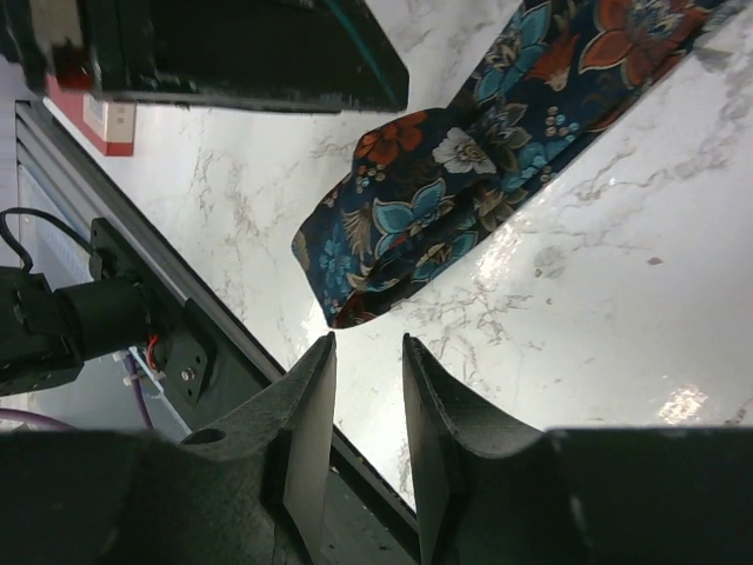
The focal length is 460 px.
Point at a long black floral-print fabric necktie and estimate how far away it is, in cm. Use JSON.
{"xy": [435, 179], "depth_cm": 15.9}
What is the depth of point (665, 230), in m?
0.159
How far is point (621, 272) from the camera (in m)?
0.171
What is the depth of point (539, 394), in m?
0.202
